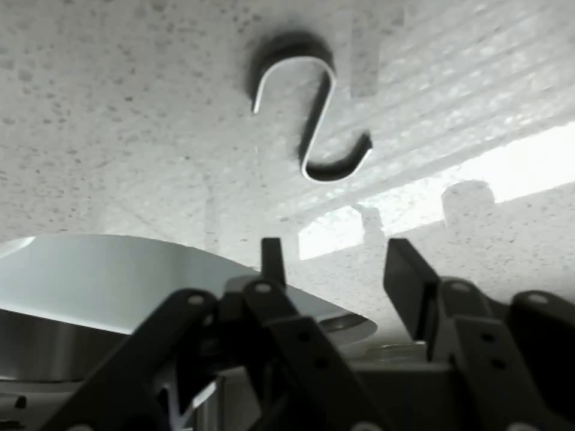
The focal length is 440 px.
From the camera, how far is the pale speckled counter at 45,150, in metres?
0.163 metres.
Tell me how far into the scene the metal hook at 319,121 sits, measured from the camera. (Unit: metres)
0.154 metres.
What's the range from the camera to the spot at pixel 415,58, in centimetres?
13.8 centimetres.
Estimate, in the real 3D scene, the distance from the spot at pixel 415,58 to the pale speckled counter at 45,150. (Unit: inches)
5.4 inches.
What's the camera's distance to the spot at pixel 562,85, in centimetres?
15.4 centimetres.
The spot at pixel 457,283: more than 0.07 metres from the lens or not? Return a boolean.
True
